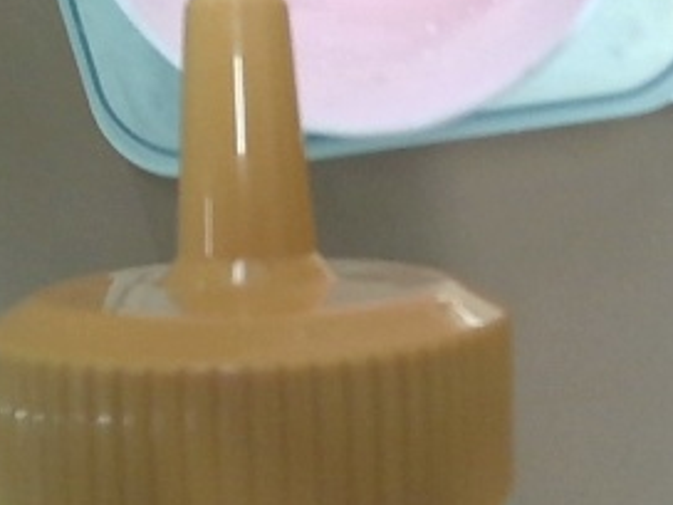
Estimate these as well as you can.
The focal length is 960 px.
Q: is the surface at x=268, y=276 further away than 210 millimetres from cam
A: No.
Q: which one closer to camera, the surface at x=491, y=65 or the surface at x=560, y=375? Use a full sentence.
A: Between the surface at x=491, y=65 and the surface at x=560, y=375, the one closer to the camera is the surface at x=491, y=65.
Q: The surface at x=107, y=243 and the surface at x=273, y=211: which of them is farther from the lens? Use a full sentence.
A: Comparing how far the surface at x=107, y=243 and the surface at x=273, y=211 are from the camera, the farther is the surface at x=107, y=243.
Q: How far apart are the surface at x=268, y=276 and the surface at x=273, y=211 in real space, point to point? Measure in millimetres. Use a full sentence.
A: The distance from the surface at x=268, y=276 to the surface at x=273, y=211 is 11 millimetres.
